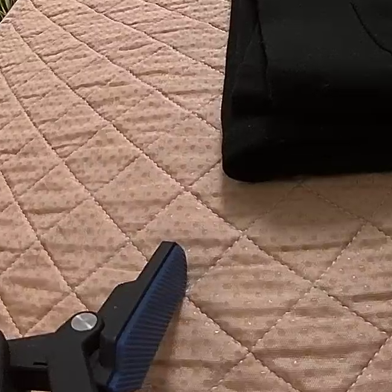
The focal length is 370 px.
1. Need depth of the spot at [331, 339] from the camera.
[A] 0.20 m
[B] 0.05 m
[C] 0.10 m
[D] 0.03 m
[C]
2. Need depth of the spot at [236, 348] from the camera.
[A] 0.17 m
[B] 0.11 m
[B]
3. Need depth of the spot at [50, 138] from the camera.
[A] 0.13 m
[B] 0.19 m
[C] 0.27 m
[B]
